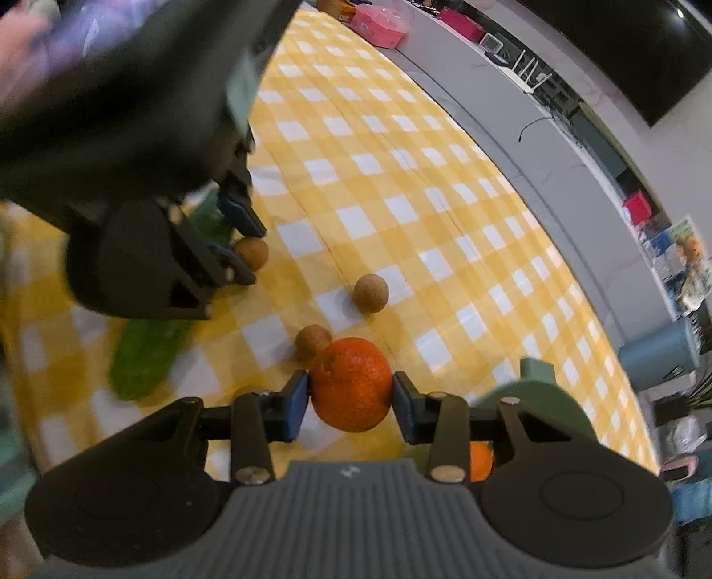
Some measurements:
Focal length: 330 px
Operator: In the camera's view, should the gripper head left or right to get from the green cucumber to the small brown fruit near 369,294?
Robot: Right
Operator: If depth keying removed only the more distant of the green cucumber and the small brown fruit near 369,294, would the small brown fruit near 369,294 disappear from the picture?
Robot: Yes
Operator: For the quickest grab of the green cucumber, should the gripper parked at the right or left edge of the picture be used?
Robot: Left
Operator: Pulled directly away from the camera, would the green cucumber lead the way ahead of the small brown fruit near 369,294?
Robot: No
